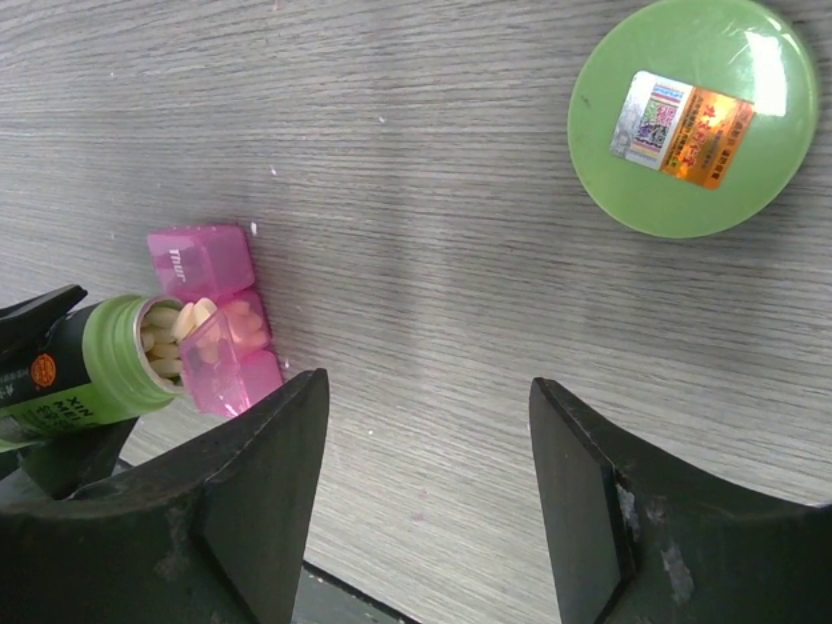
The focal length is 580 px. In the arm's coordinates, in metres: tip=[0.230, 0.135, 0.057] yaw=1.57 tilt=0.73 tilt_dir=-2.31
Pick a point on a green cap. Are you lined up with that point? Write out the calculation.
Green cap: at (696, 92)
Where the gripper would land if lowered straight down: (506, 325)
Gap right in the picture: about 0.050 m
Gap up in the picture: about 0.072 m
Picture right, in the arm's axes = (cos(yaw), sin(yaw)) = (cos(1.57), sin(1.57)) = (0.001, 1.000)
Picture up, in the arm's axes = (-sin(yaw), cos(yaw)) = (-1.000, 0.001)
Move = gap right * picture right + gap up * picture up = 0.050 * (0.001, 1.000) + 0.072 * (-1.000, 0.001) = (-0.072, 0.050) m
Goal = tip + move = (0.230, 0.135) + (-0.072, 0.050) = (0.158, 0.185) m
Distance to move = sqrt((-0.072)^2 + 0.050^2) = 0.088 m
Lined up (within 0.02 m)? 0.088 >= 0.02, so no
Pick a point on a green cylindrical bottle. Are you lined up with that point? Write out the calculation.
Green cylindrical bottle: at (76, 386)
Where the gripper would land if lowered straight down: (506, 325)
Gap right in the picture: about -0.141 m
Gap up in the picture: about -0.033 m
Picture right, in the arm's axes = (cos(yaw), sin(yaw)) = (cos(1.57), sin(1.57)) = (0.001, 1.000)
Picture up, in the arm's axes = (-sin(yaw), cos(yaw)) = (-1.000, 0.001)
Move = gap right * picture right + gap up * picture up = -0.141 * (0.001, 1.000) + (-0.033) * (-1.000, 0.001) = (0.033, -0.141) m
Goal = tip + move = (0.230, 0.135) + (0.033, -0.141) = (0.263, -0.006) m
Distance to move = sqrt(0.033^2 + (-0.141)^2) = 0.145 m
Lined up (within 0.02 m)? 0.145 >= 0.02, so no
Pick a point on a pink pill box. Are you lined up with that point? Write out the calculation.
Pink pill box: at (202, 256)
Where the gripper would land if lowered straight down: (506, 325)
Gap right in the picture: about -0.120 m
Gap up in the picture: about 0.009 m
Picture right, in the arm's axes = (cos(yaw), sin(yaw)) = (cos(1.57), sin(1.57)) = (0.001, 1.000)
Picture up, in the arm's axes = (-sin(yaw), cos(yaw)) = (-1.000, 0.001)
Move = gap right * picture right + gap up * picture up = -0.120 * (0.001, 1.000) + 0.009 * (-1.000, 0.001) = (-0.009, -0.120) m
Goal = tip + move = (0.230, 0.135) + (-0.009, -0.120) = (0.221, 0.015) m
Distance to move = sqrt((-0.009)^2 + (-0.120)^2) = 0.120 m
Lined up (within 0.02 m)? 0.120 >= 0.02, so no
